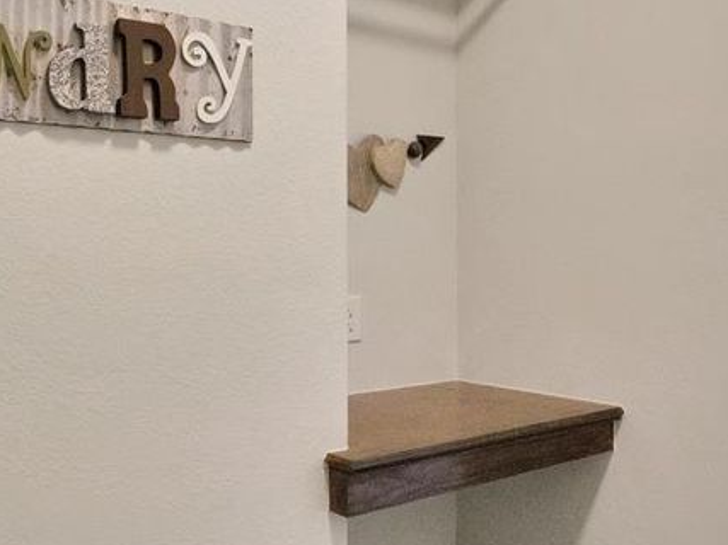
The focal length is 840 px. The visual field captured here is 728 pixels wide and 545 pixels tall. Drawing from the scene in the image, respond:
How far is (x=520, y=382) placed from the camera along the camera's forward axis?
2280 mm

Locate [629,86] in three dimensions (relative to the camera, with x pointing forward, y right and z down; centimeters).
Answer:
(205, 61, -43)

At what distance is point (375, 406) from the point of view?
204 centimetres

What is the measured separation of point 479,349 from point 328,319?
96 centimetres

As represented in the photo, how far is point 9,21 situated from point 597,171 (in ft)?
4.73

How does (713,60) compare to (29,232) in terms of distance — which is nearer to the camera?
(29,232)

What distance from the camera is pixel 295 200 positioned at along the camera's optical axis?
146 centimetres

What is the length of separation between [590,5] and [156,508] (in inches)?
61.7

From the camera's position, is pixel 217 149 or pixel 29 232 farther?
pixel 217 149

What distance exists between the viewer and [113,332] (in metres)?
1.23

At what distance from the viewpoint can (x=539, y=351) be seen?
2241 mm

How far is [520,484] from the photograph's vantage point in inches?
90.6

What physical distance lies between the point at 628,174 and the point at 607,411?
56 cm

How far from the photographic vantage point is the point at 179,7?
1324 mm

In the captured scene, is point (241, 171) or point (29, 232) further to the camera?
point (241, 171)

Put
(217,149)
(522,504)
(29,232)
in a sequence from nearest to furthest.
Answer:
(29,232) → (217,149) → (522,504)

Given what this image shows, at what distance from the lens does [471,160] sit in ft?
7.82

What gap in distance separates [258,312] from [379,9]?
1.13 m

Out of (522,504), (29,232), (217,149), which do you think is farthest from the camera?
(522,504)

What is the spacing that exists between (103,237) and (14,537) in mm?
448

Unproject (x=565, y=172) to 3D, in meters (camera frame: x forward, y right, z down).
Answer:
(2.18, 0.49, -0.25)

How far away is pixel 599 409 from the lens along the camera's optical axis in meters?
2.06

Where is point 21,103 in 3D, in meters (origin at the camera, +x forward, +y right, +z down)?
(1.14, -0.48, -0.24)
